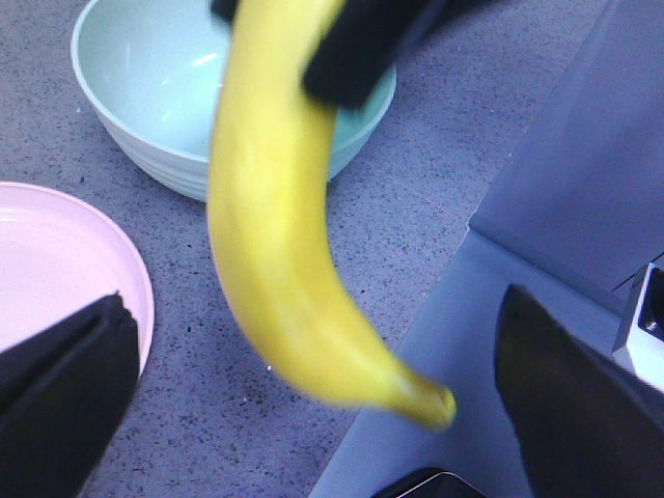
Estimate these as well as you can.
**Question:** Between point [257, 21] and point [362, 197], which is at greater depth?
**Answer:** point [362, 197]

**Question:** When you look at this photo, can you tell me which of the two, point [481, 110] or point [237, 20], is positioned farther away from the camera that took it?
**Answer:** point [481, 110]

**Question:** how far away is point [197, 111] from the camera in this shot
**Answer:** approx. 39.4 centimeters

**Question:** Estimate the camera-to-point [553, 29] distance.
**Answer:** approx. 56.5 centimeters

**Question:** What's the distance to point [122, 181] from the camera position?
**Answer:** approx. 36.0 centimeters

